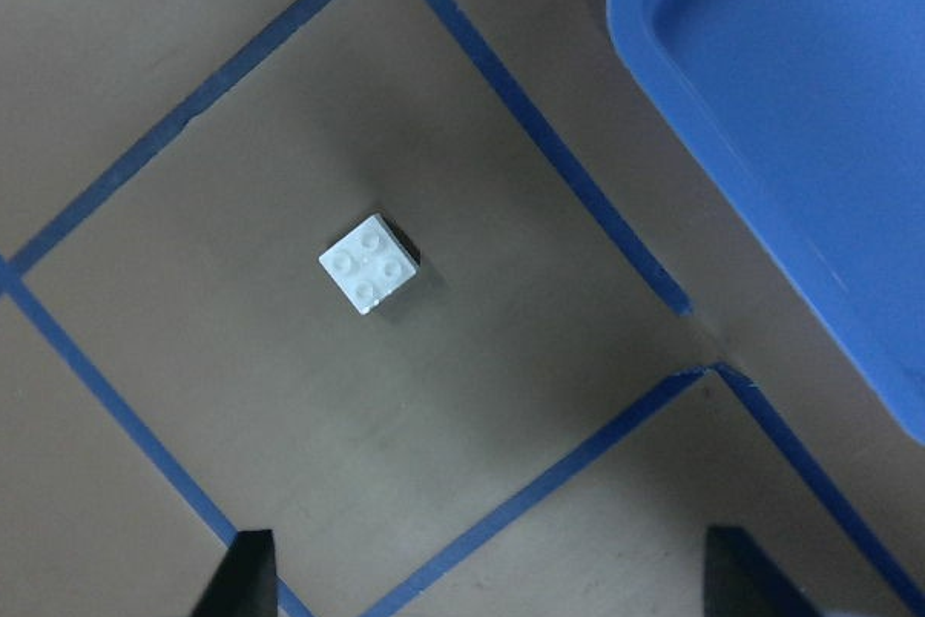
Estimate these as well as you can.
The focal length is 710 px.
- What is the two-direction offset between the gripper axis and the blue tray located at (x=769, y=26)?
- right 11.8cm / up 14.5cm
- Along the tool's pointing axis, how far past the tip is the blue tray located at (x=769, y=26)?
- 13.5cm
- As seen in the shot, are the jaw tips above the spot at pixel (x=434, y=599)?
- yes
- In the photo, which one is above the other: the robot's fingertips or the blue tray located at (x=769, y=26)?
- the blue tray located at (x=769, y=26)
